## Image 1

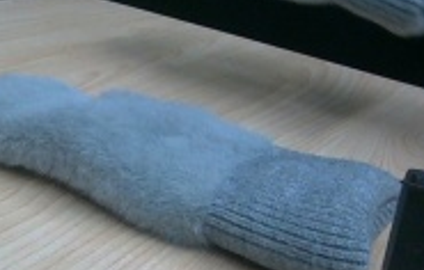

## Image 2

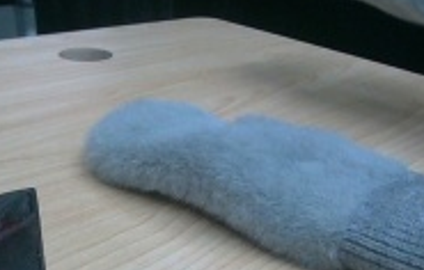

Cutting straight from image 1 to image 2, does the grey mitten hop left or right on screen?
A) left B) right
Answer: B) right
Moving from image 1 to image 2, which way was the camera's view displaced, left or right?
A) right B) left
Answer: B) left
